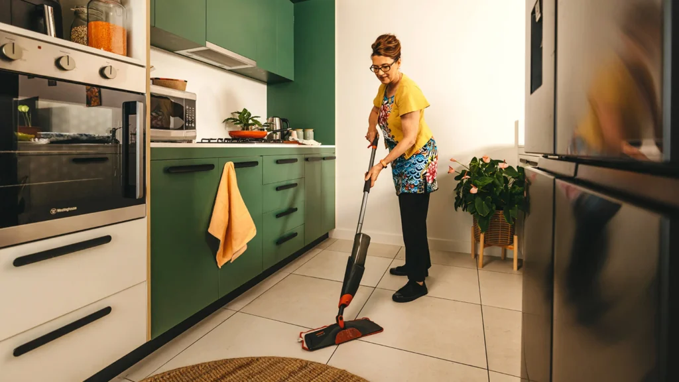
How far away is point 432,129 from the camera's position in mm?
3066

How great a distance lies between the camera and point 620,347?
0.80 feet

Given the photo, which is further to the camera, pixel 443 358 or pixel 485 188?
pixel 485 188

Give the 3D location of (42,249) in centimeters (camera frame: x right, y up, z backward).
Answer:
(-90, -18, -110)

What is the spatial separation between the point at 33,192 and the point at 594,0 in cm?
140

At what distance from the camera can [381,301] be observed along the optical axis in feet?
6.86

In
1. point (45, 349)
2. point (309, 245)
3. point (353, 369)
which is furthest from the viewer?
point (309, 245)

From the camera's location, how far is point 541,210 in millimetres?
582

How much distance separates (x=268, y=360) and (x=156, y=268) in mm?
594

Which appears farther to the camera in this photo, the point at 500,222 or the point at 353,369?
the point at 500,222

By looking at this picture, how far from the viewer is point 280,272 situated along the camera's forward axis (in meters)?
2.59

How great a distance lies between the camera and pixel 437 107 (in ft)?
10.0

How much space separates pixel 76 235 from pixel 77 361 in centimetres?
42

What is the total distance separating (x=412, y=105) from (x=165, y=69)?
1610mm

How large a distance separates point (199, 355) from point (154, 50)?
1.83 meters

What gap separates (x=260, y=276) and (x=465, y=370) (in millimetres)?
1404

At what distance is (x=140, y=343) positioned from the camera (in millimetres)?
1434

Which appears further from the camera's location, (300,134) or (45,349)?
(300,134)

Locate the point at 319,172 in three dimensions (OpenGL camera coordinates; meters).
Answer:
(-0.17, 0.16, -3.12)

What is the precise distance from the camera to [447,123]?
3025 millimetres

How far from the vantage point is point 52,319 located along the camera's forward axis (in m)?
1.12

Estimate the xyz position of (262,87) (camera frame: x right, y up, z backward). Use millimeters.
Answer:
(-729, 981, -3463)

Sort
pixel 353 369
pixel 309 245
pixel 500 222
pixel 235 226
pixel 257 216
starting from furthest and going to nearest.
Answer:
1. pixel 309 245
2. pixel 500 222
3. pixel 257 216
4. pixel 235 226
5. pixel 353 369
